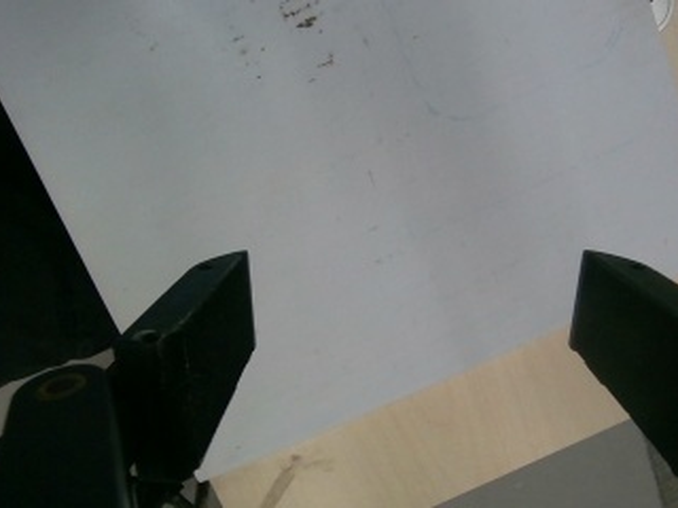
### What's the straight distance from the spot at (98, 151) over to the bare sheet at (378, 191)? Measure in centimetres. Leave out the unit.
22.0

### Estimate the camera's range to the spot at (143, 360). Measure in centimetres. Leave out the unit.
7.0

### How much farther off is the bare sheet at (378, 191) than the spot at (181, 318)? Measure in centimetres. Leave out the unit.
29.6

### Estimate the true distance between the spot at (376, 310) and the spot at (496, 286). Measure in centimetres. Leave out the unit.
10.4

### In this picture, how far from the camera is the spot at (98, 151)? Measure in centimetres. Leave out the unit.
37.0

